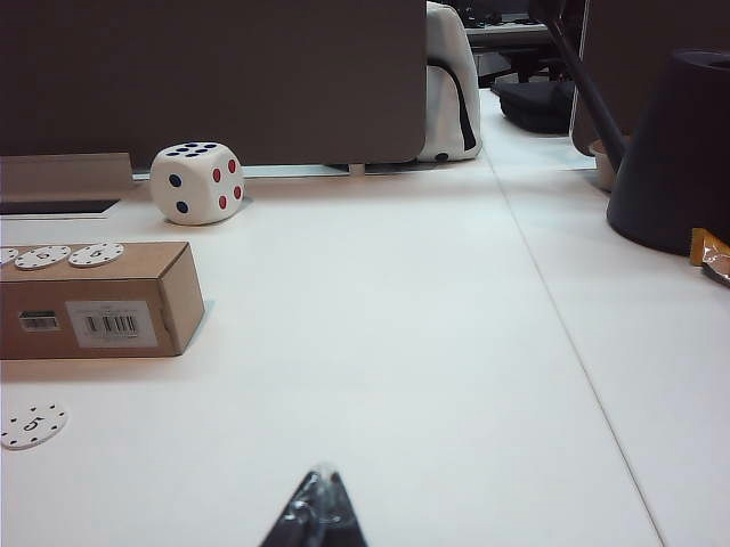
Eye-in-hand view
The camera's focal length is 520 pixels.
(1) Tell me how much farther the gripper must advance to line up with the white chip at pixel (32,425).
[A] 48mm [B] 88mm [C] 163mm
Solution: C
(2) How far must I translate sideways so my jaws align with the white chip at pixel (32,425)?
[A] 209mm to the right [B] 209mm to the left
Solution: B
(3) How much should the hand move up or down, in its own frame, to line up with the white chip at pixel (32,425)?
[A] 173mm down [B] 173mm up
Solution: A
